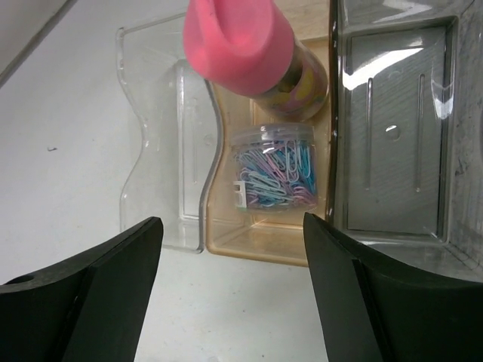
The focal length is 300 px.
**Question:** gripper aperture needed for the small jar at x=274, y=154? No need to be exact. Reply in plain English.
**Answer:** About 5 centimeters across.

**Question:** Can you tell how far the pink-capped bottle is from the camera? No need to be exact. Reply in plain English.
**Answer:** The camera is 11 centimeters from the pink-capped bottle.

**Question:** In this picture, how far from the camera is the small jar at x=274, y=154? No need to be exact. Reply in plain English.
**Answer:** About 19 centimeters.

